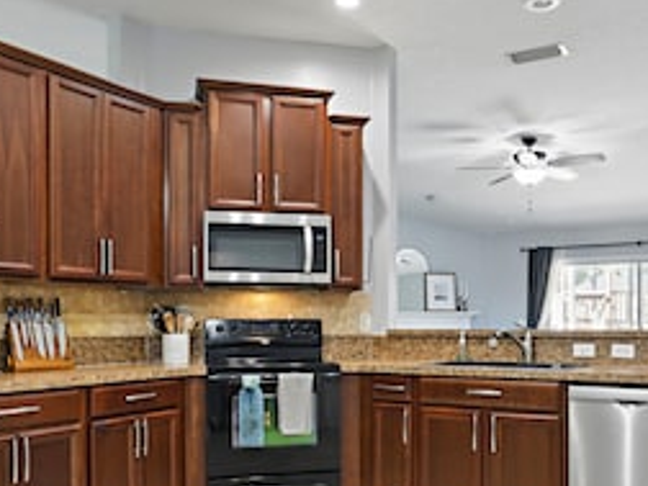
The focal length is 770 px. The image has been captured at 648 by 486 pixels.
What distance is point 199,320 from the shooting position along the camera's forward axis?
4.57 meters

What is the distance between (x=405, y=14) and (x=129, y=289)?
2.19 metres

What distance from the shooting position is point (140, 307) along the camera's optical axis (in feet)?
14.9

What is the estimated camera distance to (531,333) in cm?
416

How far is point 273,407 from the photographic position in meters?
3.98

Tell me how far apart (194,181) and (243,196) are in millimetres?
278

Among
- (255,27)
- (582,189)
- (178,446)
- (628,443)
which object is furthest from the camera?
(582,189)

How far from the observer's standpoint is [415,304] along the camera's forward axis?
11.2m

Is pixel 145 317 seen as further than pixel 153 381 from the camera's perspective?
Yes

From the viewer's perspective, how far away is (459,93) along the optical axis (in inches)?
229

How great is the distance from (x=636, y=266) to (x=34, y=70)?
29.6 ft

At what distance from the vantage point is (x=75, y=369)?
392cm

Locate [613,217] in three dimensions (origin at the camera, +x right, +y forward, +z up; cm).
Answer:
(390, 1016, 32)

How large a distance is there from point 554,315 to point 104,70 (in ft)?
27.4

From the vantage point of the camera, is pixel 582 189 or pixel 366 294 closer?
pixel 366 294

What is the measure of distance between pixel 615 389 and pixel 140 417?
7.30 ft

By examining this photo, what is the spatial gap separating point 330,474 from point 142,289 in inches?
59.6

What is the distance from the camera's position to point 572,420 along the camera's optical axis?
3.42m

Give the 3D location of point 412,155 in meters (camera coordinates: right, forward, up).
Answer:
(0.89, 7.61, 0.83)

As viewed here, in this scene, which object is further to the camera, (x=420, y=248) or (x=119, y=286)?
(x=420, y=248)

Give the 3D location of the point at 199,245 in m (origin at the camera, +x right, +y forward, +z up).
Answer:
(-0.67, 4.28, -0.03)

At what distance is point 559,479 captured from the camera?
11.3ft

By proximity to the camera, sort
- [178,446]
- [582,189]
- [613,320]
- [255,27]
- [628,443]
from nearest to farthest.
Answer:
[628,443] < [178,446] < [255,27] < [582,189] < [613,320]
